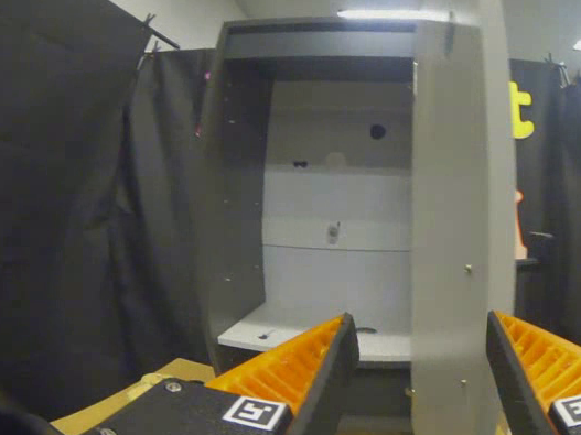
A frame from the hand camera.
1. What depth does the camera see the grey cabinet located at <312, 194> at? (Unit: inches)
Approximately 32.2 in
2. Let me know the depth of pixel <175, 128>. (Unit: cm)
Approximately 128.5 cm
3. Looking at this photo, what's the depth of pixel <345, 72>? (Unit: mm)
Approximately 671 mm
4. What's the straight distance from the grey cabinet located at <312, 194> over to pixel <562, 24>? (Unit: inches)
Approximately 120.9 in
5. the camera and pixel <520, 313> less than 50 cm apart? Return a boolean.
False
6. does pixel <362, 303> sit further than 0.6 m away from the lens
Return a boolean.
True
